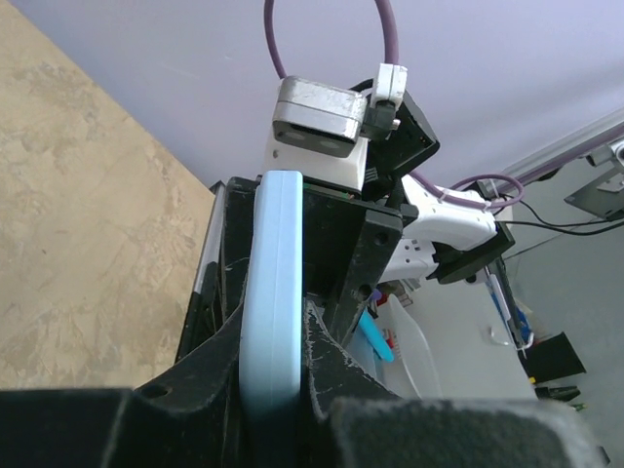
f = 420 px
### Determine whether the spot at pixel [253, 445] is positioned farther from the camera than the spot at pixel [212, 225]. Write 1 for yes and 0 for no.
0

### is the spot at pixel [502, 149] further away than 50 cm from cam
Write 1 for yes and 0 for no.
1

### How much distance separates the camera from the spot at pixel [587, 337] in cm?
251.5 cm

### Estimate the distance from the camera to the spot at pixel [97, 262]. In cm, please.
48.0 cm

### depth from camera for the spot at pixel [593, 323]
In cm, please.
253.9 cm

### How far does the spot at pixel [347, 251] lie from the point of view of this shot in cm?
24.3 cm

